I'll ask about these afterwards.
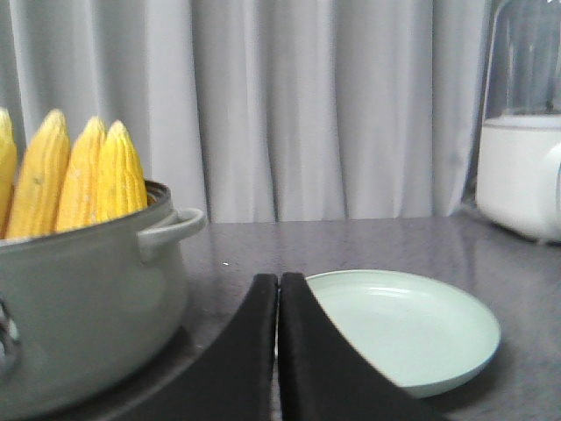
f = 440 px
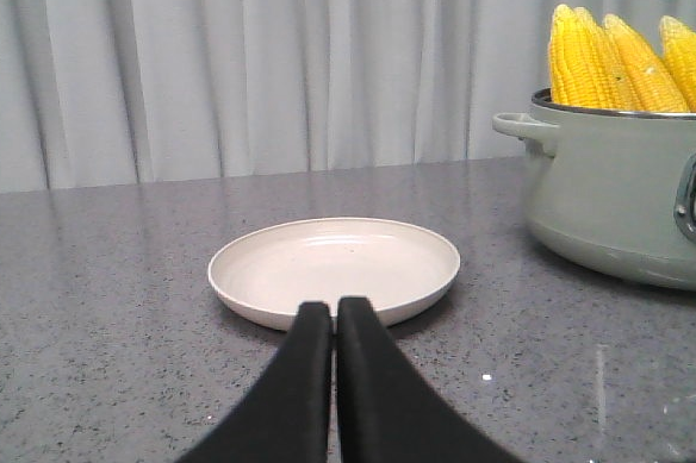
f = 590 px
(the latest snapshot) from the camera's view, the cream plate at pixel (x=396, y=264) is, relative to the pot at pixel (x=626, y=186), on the left.
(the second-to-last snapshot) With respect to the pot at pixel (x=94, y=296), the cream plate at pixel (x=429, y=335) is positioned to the right in the frame.
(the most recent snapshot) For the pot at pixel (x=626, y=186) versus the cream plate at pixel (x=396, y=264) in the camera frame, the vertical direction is up.
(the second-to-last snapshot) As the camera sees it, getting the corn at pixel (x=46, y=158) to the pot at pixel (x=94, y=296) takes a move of 10.7cm right, 10.7cm down and 14.0cm back.
